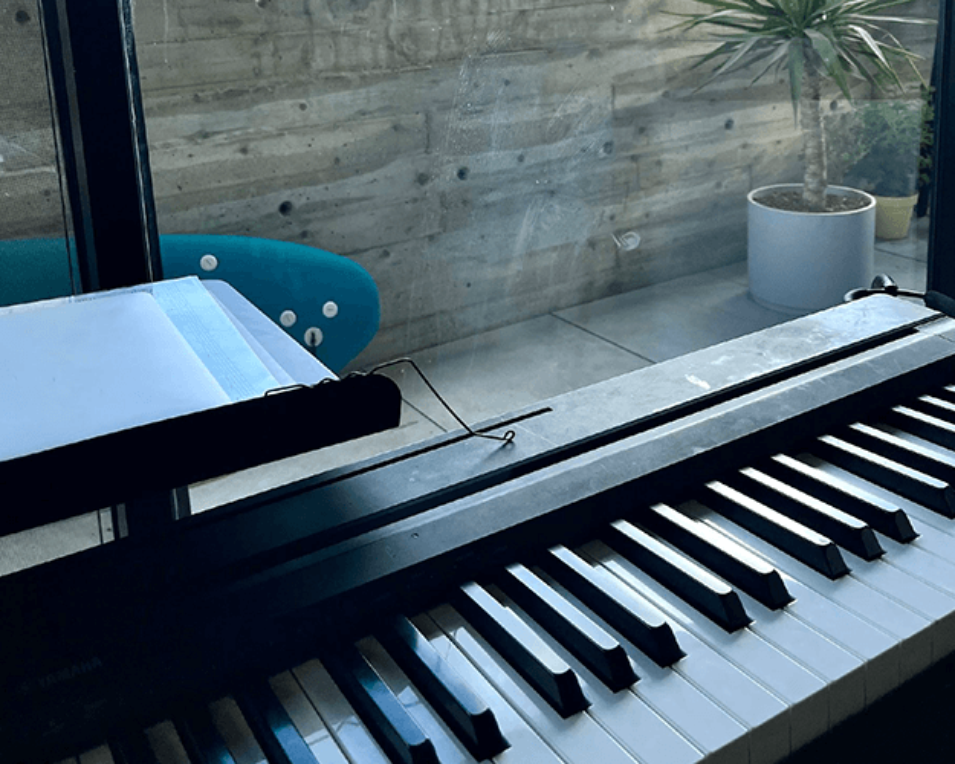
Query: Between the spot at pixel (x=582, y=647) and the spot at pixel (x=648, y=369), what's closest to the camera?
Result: the spot at pixel (x=582, y=647)
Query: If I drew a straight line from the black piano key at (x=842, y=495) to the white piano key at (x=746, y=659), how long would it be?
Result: ~12.1 cm
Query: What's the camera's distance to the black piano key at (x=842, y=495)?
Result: ~73.7 cm
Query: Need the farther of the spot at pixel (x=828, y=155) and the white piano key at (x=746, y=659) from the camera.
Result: the spot at pixel (x=828, y=155)
